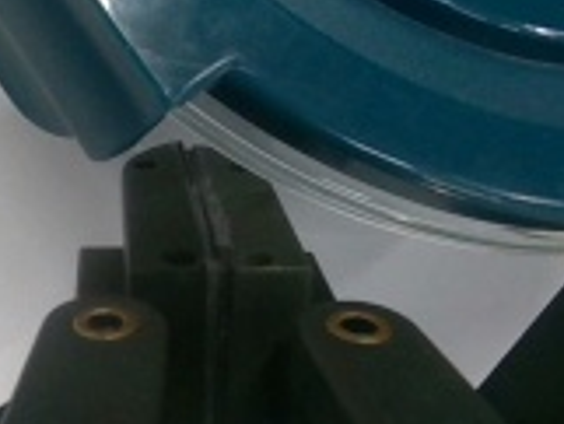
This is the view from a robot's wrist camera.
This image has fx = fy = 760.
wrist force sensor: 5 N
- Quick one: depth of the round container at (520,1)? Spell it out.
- nine centimetres
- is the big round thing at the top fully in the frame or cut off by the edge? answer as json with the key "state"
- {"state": "cut off"}
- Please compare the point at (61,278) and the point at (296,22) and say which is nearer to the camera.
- the point at (296,22)
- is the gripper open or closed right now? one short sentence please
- the gripper looks closed, with its two fingers together.
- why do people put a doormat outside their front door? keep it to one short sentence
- so people can wipe the dirt off their shoes before coming in.
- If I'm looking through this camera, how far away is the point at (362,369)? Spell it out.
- seven centimetres
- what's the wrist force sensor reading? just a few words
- 5 newtons
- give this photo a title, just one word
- closeup
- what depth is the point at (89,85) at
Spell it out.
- seven centimetres
